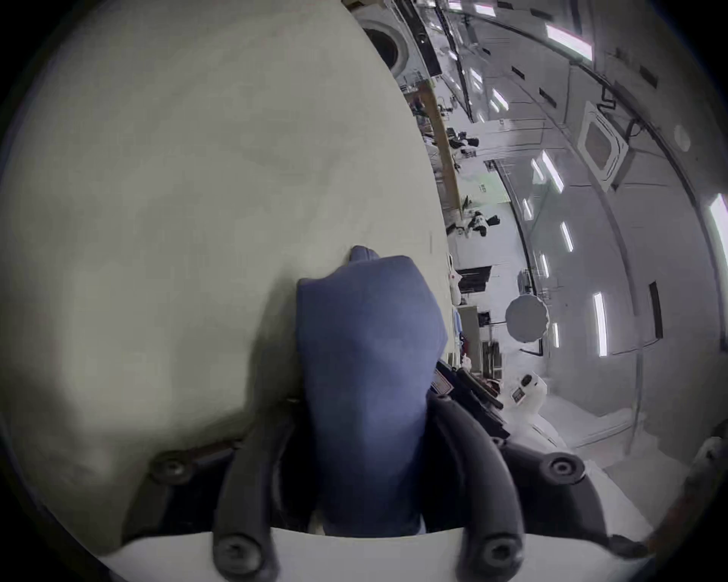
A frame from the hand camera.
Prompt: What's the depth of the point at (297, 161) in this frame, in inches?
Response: 3.5 inches.

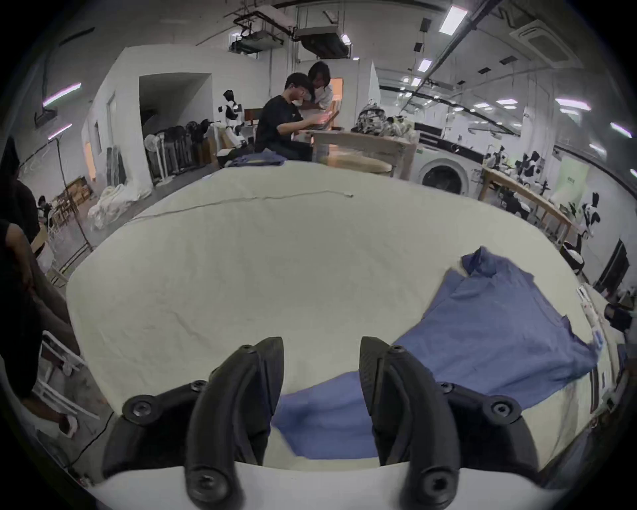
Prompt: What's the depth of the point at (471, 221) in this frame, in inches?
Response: 22.1 inches.

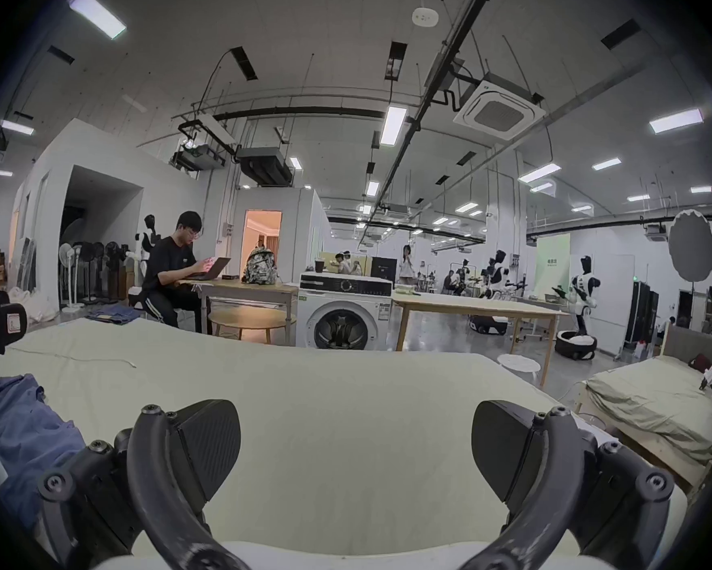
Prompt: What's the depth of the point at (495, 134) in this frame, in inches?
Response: 107.0 inches.

